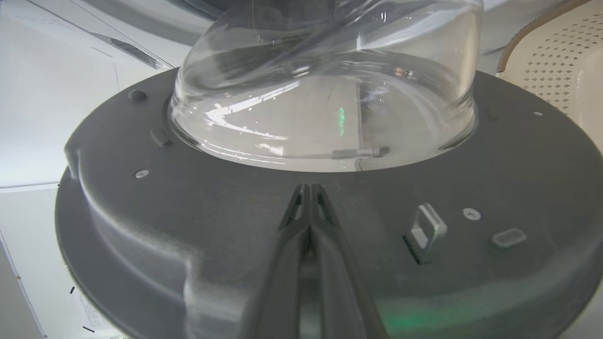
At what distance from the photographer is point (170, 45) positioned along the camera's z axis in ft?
1.03

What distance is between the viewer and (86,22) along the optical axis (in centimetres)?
25.8

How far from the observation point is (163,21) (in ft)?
0.88
